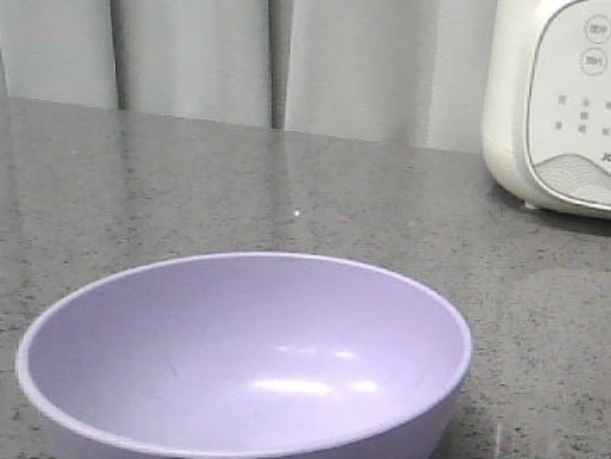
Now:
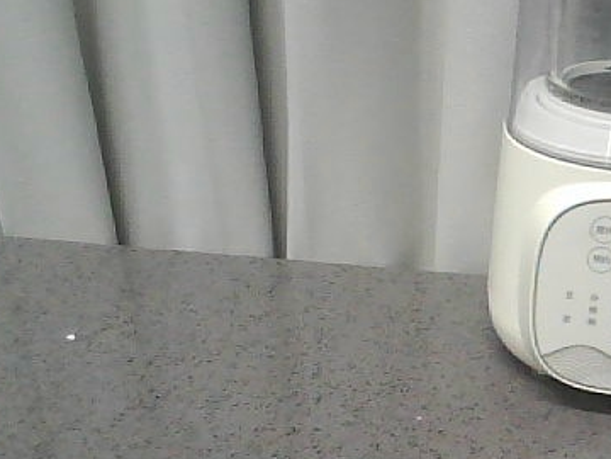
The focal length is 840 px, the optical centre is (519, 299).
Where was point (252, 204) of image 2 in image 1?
[253, 73]
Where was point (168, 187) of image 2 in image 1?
[173, 55]
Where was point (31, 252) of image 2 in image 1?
[33, 109]
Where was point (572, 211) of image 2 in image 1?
[569, 9]
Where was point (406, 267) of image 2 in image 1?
[401, 143]
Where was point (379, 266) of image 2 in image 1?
[374, 140]
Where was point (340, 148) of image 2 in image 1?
[342, 16]
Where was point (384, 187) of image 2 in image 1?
[382, 60]
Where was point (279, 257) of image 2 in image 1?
[276, 130]
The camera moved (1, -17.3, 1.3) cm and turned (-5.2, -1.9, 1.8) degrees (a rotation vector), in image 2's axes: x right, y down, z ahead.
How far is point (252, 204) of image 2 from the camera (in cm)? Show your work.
In image 1: (253, 73)
Lens distortion: small
With the camera's turn undone = (253, 73) rotated by (5.2, 1.9, -1.8) degrees = (268, 0)
Shift in y = 0 - 204 = -204 px
Pixels from centre = 0 - 299 = -299 px
Depth = (focal length · move down - pixels from centre · move ahead) / shift = (840 · (-17.3) - (-299) · 1.3) / (-204) = (-14532 - (-388.7)) / (-204) = -14143.3 / (-204) = 69.3 cm
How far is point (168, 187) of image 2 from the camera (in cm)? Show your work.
In image 1: (173, 55)
Lens distortion: small
With the camera's turn undone = (173, 55) rotated by (5.2, 1.9, -1.8) degrees = (186, -15)
Shift in y = -15 - 187 = -202 px
Pixels from centre = -15 - 299 = -314 px
Depth = (focal length · move down - pixels from centre · move ahead) / shift = (840 · (-17.3) - (-314) · 1.3) / (-202) = (-14532 - (-408.2)) / (-202) = -14123.8 / (-202) = 69.9 cm
